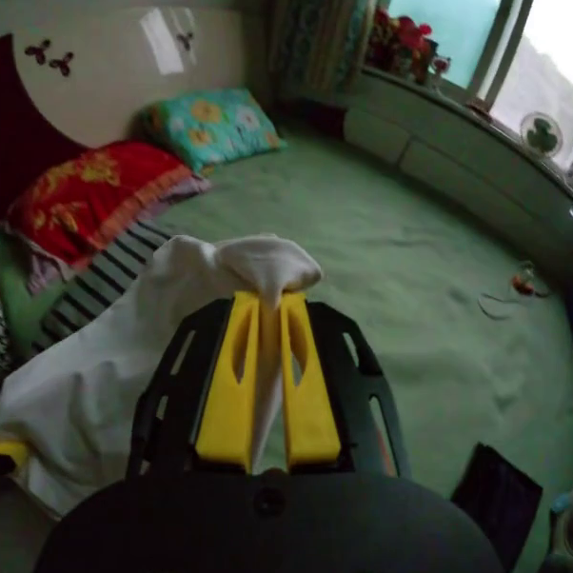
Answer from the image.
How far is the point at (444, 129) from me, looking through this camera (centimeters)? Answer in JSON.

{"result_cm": 134.1}

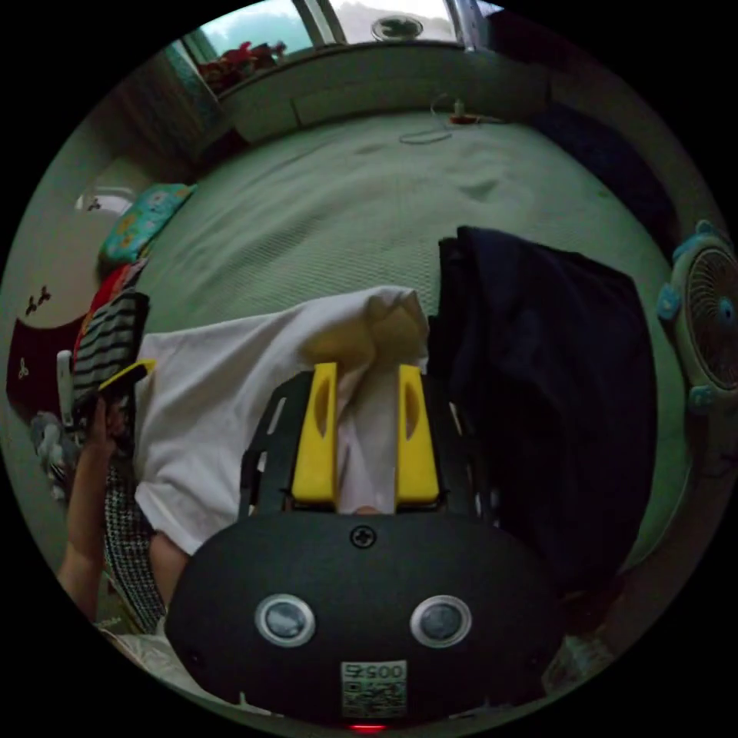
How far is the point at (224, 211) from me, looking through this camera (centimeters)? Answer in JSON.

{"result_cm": 48.4}

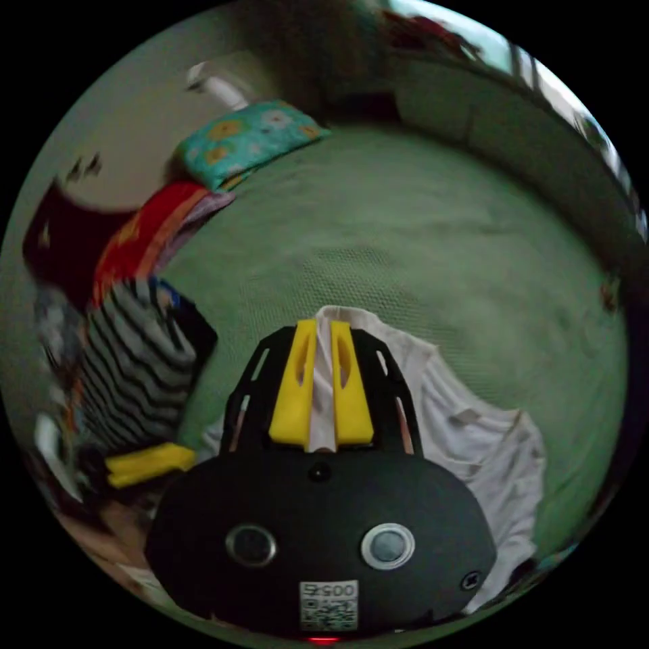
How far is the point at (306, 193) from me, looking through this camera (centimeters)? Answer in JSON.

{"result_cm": 48.1}

